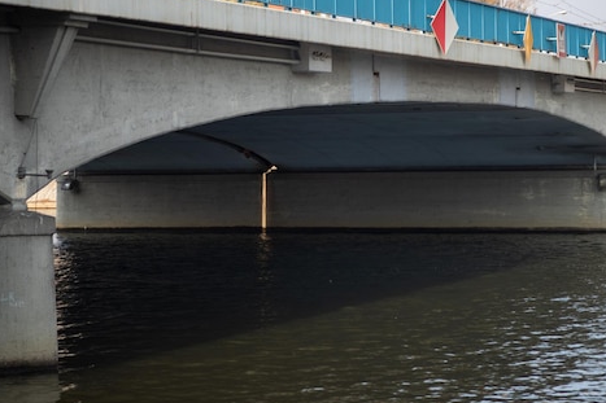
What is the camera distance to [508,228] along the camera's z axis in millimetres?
48267

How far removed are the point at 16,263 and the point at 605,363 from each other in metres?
10.1

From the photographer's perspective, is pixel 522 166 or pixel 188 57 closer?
pixel 188 57

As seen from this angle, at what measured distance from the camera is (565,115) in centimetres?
3916

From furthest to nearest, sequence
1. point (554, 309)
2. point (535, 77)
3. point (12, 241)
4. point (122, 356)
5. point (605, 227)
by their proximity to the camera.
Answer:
point (605, 227), point (535, 77), point (554, 309), point (122, 356), point (12, 241)

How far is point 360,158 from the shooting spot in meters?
48.3

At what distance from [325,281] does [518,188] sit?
17.3 meters

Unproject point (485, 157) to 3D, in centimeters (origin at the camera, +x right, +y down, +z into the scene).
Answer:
(741, -178, 4754)

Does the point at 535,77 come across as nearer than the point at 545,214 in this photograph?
Yes

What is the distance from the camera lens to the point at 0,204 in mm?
18398

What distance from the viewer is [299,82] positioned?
2525cm

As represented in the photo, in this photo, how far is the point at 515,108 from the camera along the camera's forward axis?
3596cm

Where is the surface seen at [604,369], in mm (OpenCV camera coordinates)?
(5108, 2862, 19961)

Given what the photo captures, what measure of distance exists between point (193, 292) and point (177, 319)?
199 inches

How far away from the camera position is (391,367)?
2029cm

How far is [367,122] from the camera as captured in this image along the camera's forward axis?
38444 mm

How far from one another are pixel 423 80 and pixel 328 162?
63.7 feet

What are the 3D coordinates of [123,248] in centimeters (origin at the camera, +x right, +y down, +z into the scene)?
(-688, 179, 4550)

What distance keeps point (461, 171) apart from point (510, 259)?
11739mm

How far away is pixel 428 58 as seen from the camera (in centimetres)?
2983

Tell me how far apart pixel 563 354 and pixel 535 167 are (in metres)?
28.0

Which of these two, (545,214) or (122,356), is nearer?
(122,356)

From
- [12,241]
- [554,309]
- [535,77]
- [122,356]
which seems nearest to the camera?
[12,241]
